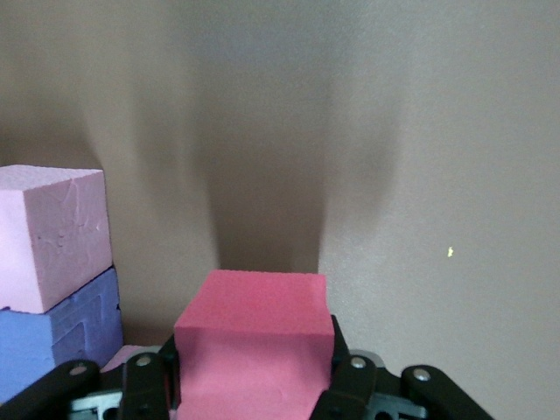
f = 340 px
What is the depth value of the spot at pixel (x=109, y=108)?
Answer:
About 19.3 cm from the camera.
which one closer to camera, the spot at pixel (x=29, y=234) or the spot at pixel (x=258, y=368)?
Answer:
The spot at pixel (x=258, y=368) is the nearer one.
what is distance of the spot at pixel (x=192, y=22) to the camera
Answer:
Depth: 17.7 cm.
